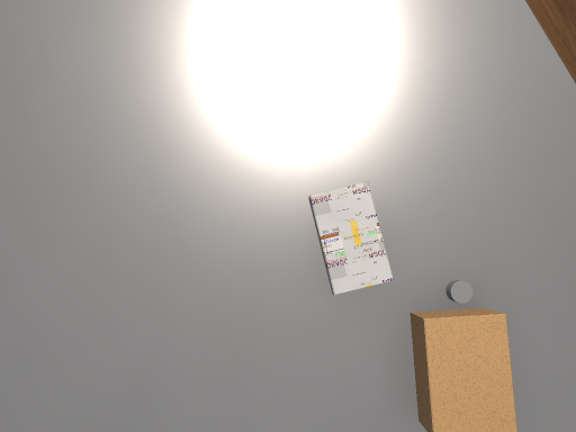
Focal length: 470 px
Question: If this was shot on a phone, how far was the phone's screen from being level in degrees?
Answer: 5

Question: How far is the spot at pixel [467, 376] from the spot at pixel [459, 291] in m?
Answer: 0.06

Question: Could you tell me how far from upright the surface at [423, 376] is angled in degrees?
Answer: 1

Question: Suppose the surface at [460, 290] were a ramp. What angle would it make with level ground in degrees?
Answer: 0

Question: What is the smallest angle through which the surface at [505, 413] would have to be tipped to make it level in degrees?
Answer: 0

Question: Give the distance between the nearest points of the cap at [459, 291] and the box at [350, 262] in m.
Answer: 0.05

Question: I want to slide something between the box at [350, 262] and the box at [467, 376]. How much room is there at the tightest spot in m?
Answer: 0.03

